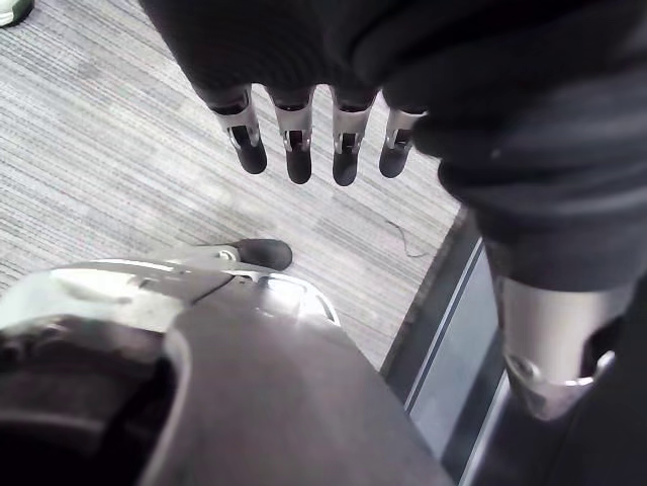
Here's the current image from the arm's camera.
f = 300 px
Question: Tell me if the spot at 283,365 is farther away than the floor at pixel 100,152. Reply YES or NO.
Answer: NO

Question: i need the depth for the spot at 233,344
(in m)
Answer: 0.092

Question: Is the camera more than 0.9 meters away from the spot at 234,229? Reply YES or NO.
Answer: NO

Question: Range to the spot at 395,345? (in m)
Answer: 0.638

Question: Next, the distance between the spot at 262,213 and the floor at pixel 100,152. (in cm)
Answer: 27.7

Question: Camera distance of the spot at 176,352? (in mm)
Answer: 82

